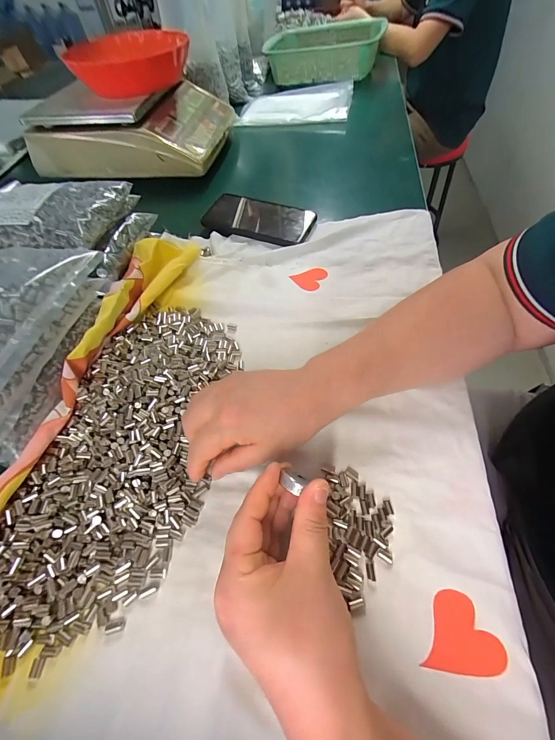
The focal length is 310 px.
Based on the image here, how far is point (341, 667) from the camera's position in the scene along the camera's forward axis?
0.481 ft

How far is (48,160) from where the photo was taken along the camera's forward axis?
550mm

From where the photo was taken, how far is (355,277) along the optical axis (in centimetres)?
39.3

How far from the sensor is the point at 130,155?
52.6 cm

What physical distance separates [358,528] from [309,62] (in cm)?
103.4

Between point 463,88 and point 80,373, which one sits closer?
point 80,373

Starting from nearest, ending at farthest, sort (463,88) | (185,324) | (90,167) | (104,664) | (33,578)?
(104,664) → (33,578) → (185,324) → (90,167) → (463,88)

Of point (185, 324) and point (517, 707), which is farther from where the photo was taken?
point (185, 324)

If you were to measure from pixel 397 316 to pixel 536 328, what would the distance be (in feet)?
0.364

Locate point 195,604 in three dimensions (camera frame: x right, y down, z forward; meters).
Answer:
(-0.056, 0.162, 0.217)

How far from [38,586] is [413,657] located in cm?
25.1

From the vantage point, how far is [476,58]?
0.959 metres

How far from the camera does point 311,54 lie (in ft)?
2.507

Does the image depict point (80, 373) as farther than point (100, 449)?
Yes

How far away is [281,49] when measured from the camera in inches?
31.71

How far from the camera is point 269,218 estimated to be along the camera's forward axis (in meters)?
0.461

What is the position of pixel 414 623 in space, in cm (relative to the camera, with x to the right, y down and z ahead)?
(8.8, 16.3, 20.1)

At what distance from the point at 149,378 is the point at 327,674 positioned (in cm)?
25.3

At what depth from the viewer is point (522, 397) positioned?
417 mm

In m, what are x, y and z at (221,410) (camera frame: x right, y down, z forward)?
(-0.039, 0.028, 0.220)

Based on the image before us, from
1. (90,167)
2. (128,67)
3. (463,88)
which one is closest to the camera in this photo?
(128,67)

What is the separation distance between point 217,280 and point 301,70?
30.15 inches

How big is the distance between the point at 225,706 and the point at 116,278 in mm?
391
